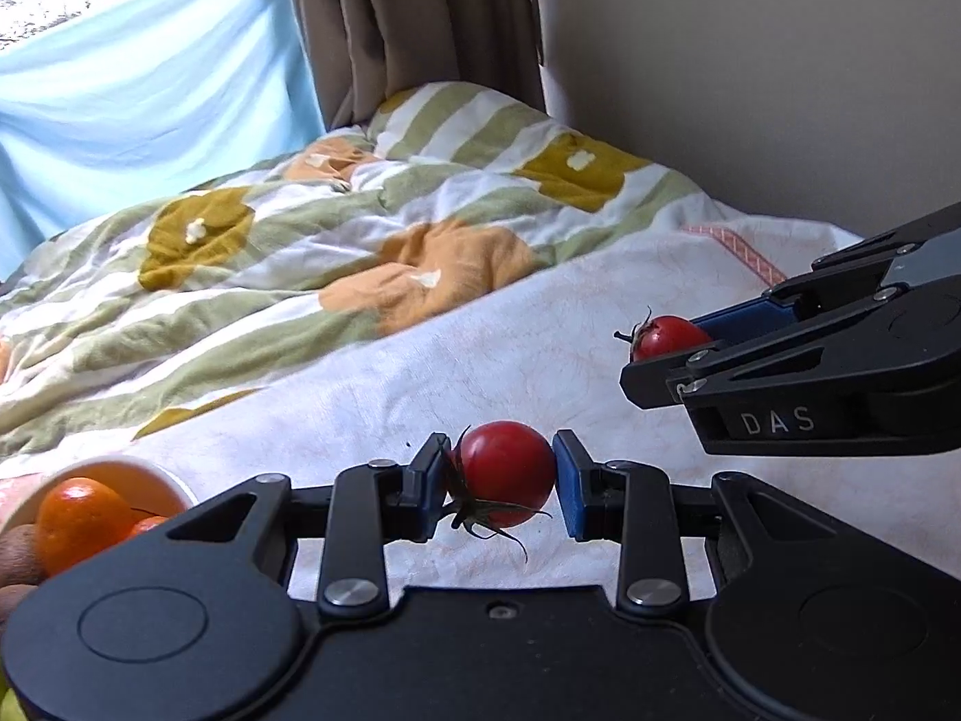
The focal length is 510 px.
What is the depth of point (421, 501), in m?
0.105
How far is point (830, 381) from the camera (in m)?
0.087
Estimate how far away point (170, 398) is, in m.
0.552
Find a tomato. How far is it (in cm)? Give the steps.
Pixel: (504, 461)
Endpoints: (486, 424), (532, 515)
Size in the image = √((532 − 486)² + (515 − 424)²) = 102 px
Real size ≈ 2.8 cm
Depth = focal length × real size ÷ size in the image = 510 × 2.8 ÷ 102 = 14.0 cm
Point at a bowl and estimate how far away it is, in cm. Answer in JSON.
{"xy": [153, 493], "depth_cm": 20.5}
